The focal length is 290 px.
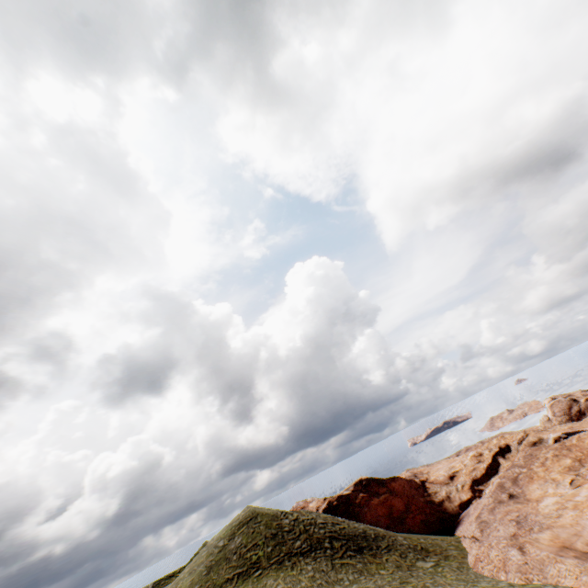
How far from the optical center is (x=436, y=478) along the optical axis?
55.9m

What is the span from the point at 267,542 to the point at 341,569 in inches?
290

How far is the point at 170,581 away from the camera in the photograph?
141ft

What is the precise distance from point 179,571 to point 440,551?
4007cm

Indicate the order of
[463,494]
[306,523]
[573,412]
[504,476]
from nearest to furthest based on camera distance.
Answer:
[306,523] → [504,476] → [463,494] → [573,412]

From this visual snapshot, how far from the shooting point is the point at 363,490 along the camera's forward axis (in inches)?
1668

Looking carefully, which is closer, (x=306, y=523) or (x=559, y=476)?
(x=306, y=523)

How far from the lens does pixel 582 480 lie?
100ft

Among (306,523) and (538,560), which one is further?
(306,523)

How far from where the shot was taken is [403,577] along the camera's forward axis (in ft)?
72.8

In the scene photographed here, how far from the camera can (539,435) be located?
155 ft

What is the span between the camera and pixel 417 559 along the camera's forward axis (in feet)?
82.7

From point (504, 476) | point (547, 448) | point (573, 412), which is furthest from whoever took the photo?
point (573, 412)

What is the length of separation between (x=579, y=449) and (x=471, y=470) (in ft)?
61.6

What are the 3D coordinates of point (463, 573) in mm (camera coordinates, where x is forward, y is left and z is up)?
(21938, -12648, -20875)

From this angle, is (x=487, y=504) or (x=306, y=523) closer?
(x=306, y=523)

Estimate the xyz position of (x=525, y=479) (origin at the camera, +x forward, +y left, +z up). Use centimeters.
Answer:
(3484, -2739, -2194)

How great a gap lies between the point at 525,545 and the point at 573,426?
48379mm

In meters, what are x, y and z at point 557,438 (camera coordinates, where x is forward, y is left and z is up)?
(41.59, -37.24, -20.47)

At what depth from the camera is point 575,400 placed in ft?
221

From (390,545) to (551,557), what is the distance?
13.4 meters

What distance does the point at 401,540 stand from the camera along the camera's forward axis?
28.5 metres

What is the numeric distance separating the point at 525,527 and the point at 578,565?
7610 mm
